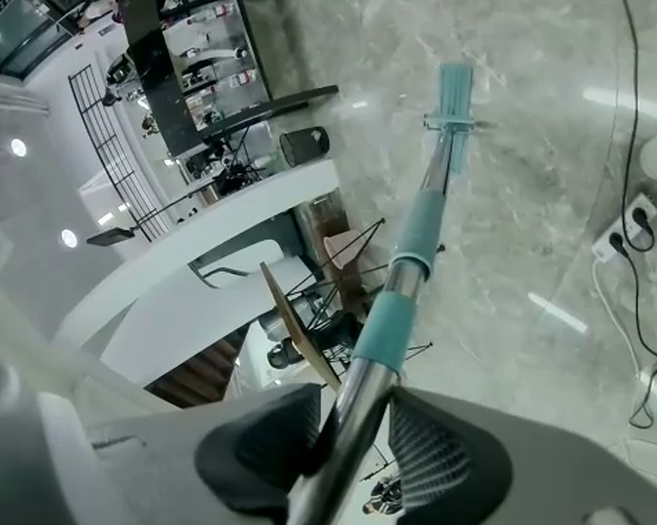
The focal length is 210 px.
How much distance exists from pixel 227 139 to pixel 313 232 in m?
4.662

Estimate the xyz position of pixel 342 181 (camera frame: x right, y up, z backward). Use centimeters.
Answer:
(9.0, 57.7, -143.8)

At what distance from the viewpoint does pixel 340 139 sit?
3.921 ft

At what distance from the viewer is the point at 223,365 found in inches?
119.72

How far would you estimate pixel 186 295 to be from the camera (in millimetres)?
1899

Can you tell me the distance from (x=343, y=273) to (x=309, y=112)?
133.1cm

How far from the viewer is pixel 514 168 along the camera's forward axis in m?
0.438

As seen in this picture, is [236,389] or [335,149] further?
[236,389]

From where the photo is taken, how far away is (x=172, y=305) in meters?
1.841

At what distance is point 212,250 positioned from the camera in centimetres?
167.3

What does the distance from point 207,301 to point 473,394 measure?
245.5 cm

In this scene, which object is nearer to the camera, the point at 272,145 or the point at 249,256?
the point at 272,145

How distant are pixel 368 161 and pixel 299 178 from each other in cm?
50.2

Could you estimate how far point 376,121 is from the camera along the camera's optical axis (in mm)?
856

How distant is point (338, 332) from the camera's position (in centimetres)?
176.5

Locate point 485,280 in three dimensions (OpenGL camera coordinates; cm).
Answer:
(63.4, -6.1, -70.3)

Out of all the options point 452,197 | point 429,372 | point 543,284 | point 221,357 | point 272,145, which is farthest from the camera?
point 221,357

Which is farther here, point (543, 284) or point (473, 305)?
point (473, 305)

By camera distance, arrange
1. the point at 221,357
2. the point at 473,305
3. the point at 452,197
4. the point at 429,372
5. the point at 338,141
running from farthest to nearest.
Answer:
1. the point at 221,357
2. the point at 429,372
3. the point at 338,141
4. the point at 473,305
5. the point at 452,197

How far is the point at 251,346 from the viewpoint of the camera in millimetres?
3587

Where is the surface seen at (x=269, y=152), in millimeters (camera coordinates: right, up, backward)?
(-446, 816, -1459)

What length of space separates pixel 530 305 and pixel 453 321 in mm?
505

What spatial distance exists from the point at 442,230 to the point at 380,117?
57.4cm
